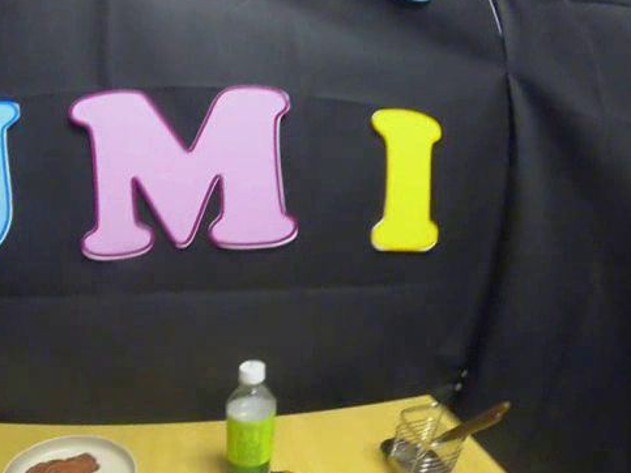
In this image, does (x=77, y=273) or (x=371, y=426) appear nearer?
(x=77, y=273)

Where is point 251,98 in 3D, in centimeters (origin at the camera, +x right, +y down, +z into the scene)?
(-9.0, -26.9, 69.3)

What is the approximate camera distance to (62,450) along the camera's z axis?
1.621 ft

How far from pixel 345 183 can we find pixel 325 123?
0.412 ft

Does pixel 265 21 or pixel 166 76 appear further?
pixel 265 21

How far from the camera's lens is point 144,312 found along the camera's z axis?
2.166 feet

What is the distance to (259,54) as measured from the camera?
0.695m

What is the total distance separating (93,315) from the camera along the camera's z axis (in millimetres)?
629

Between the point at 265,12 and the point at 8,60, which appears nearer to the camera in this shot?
the point at 8,60

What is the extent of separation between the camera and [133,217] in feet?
2.099

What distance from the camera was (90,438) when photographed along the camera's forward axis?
20.64 inches

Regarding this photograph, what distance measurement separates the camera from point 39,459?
46.0 cm

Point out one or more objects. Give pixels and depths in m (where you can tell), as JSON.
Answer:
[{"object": "green-labelled bottle", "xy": [251, 427], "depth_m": 0.455}, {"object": "clear glass", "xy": [423, 448]}, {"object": "wooden-handled utensil", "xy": [470, 425], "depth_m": 0.515}]

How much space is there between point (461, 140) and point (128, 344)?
2.646ft

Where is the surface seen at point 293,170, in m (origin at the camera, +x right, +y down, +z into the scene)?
(-0.033, -0.129, 0.731)

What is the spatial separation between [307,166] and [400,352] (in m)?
0.458

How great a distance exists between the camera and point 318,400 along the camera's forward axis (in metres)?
0.797

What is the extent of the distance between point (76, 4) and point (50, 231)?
1.595ft
